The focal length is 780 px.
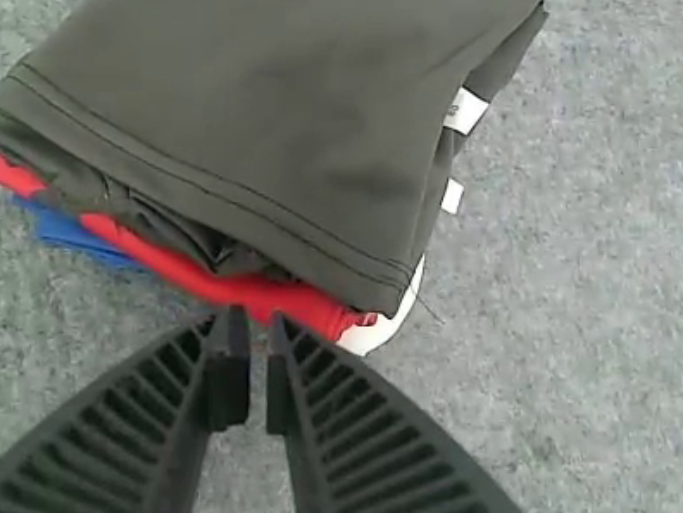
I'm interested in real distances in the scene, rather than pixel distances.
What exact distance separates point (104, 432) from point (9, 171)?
8.06 inches

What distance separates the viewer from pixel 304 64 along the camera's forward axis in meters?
0.275

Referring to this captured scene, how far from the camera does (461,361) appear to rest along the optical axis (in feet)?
1.150

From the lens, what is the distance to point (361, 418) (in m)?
0.106

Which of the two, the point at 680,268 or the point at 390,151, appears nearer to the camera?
the point at 390,151

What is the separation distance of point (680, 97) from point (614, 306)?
130mm

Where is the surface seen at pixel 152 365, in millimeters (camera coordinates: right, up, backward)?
(-28, -16, -116)

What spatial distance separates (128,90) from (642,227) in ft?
0.873

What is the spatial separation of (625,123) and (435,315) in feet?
0.511

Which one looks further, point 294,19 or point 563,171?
point 563,171

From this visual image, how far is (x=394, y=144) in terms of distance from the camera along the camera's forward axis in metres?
0.272

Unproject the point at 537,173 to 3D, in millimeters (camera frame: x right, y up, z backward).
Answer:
(95, 41, -389)

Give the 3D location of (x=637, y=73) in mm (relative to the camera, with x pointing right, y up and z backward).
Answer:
(157, 98, -426)

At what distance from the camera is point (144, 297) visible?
305 mm

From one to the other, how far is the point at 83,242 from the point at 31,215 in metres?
0.027

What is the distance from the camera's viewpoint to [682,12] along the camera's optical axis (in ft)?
1.471

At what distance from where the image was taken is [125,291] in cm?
30.3

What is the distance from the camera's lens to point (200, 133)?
0.264 meters

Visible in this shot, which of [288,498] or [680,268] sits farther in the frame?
[680,268]

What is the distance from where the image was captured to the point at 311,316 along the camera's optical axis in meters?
0.276

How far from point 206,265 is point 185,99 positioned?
2.29 inches
